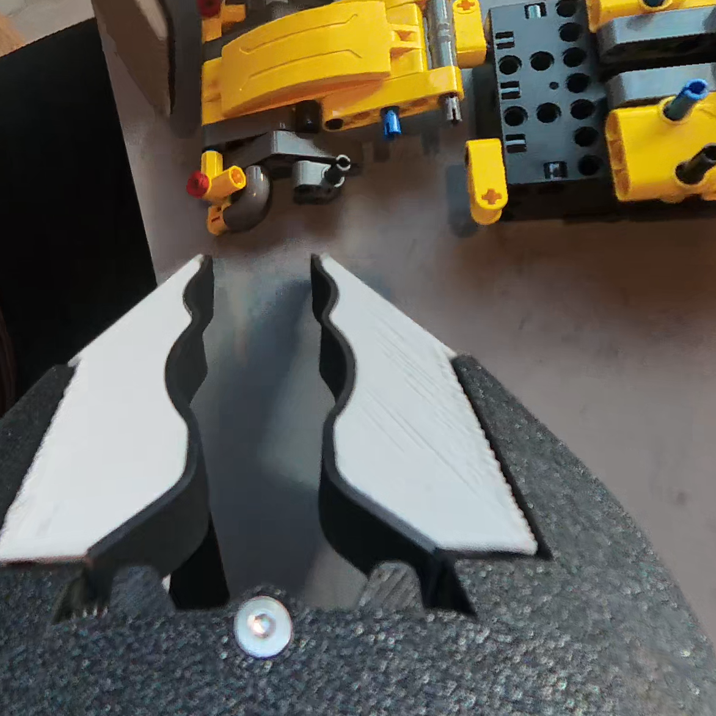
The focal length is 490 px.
the point at (494, 485) vs the point at (589, 91) nearer: point at (494, 485)
the point at (596, 555) z-depth (millimetres): 72
d(the point at (589, 91), the point at (494, 485)) (millimetres): 113
